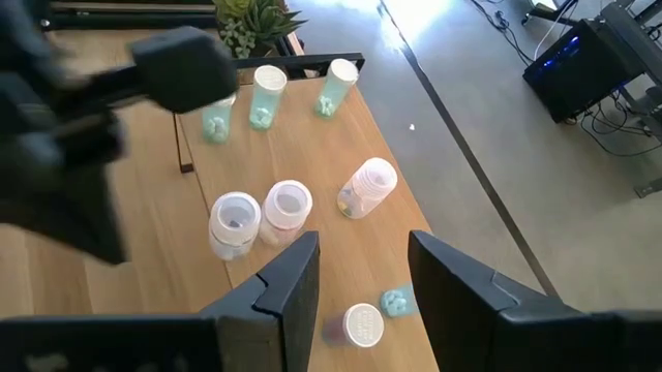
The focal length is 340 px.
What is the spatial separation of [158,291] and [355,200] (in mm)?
245

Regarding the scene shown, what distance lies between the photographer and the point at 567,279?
5.773 feet

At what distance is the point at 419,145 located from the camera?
1.83 meters

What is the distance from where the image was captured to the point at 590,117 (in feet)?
8.15

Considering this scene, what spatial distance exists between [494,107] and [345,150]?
218.1 centimetres

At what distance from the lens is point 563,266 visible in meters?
1.79

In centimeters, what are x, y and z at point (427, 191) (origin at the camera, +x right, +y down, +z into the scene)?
(45.9, 2.5, 170.3)

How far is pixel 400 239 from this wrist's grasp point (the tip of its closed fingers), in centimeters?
22.5

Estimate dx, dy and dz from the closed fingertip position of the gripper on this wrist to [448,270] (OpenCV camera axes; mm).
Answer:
(15, 1, -32)

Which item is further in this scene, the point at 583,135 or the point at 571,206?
the point at 583,135

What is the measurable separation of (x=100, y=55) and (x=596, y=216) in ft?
8.38

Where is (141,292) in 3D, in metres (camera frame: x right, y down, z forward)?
(-0.210, 0.114, 0.356)

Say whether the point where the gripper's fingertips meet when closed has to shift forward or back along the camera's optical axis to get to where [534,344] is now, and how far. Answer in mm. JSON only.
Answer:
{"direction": "back", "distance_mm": 59}

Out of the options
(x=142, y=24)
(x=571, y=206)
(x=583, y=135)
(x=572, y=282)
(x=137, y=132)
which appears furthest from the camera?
(x=583, y=135)

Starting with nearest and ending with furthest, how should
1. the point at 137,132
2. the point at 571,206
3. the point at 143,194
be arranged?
1. the point at 143,194
2. the point at 137,132
3. the point at 571,206

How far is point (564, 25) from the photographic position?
9.480ft

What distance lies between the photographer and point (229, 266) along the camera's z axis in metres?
0.26

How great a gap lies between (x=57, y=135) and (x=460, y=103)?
2214mm

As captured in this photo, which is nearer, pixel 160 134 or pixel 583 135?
pixel 160 134

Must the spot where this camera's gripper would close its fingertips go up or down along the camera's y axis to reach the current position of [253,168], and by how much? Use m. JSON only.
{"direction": "up", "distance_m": 0.035}

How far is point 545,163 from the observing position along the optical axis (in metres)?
2.13

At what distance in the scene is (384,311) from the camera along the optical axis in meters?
0.28

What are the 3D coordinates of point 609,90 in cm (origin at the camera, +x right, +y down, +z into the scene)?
(173.3, -61.5, 210.9)

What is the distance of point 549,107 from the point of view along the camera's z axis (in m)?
2.42

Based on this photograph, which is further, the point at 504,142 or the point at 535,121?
the point at 535,121

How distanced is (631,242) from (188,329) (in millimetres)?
2786

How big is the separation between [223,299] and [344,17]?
232.0cm
